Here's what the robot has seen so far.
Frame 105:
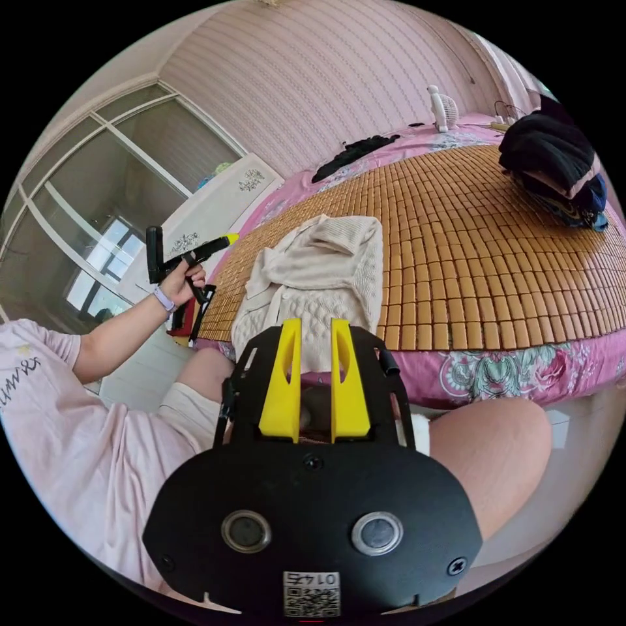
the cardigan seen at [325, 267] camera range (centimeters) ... 43.2
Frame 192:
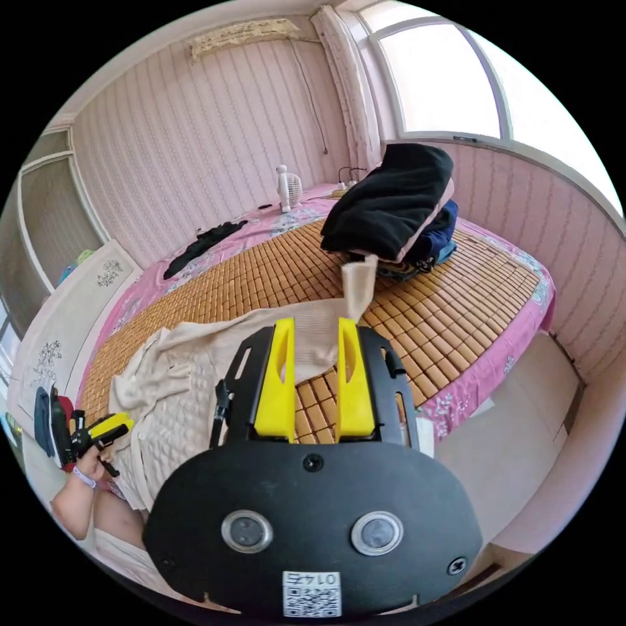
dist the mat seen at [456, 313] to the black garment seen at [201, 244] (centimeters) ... 137.9
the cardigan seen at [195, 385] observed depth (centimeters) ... 32.9
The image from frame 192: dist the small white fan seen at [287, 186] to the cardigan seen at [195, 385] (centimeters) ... 118.1
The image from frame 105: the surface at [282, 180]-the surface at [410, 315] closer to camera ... surface at [410, 315]
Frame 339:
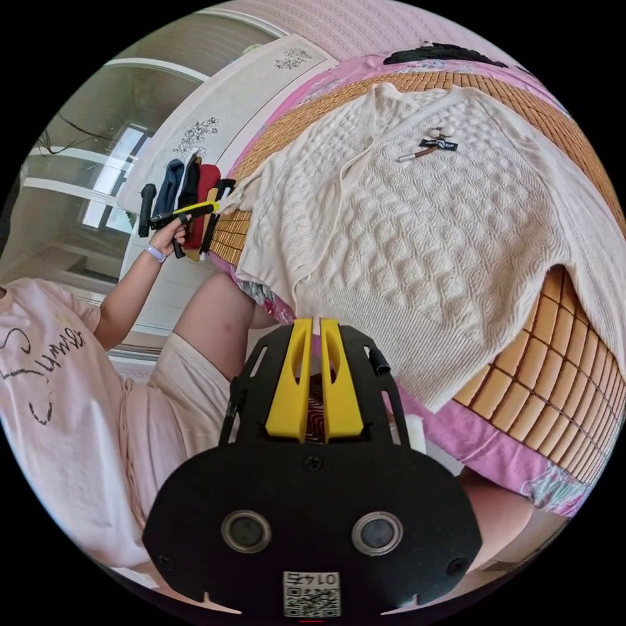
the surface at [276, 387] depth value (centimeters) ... 7.3
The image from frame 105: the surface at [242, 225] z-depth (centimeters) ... 142.6
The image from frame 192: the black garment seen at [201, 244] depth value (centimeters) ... 105.8
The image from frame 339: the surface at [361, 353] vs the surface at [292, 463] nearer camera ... surface at [292, 463]
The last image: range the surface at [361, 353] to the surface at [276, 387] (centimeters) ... 4.4
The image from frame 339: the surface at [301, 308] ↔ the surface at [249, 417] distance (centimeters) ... 19.1
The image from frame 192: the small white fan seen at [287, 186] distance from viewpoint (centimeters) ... 98.4
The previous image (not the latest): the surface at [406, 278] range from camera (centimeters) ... 40.1
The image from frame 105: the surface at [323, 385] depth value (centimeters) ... 35.0
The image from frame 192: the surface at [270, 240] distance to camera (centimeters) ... 81.3
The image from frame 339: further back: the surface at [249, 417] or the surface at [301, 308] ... surface at [301, 308]
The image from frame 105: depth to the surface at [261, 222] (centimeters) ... 120.2
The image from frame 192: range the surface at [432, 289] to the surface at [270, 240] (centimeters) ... 72.3
